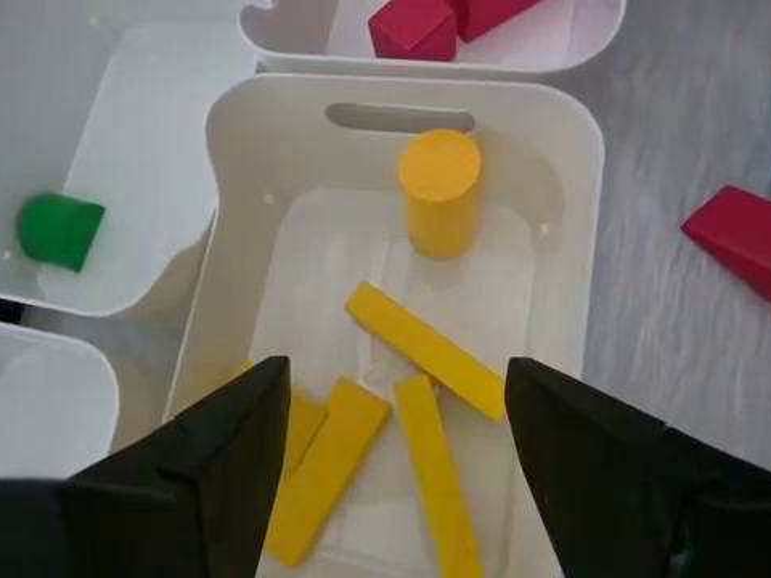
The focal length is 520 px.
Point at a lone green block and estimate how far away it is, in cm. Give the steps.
Location: (60, 228)
Edge pixels: (16, 219), (94, 240)
Span in pixels = √((94 − 16)² + (240 − 219)²) = 81 px
True span ≈ 4.0 cm
Depth = focal length × true span / span in pixels = 520 × 4.0 / 81 = 25.7 cm
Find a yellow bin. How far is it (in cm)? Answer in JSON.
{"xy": [572, 191], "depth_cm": 18.3}
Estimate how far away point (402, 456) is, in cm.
22.3
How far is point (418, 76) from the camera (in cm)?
17.9
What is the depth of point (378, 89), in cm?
18.4
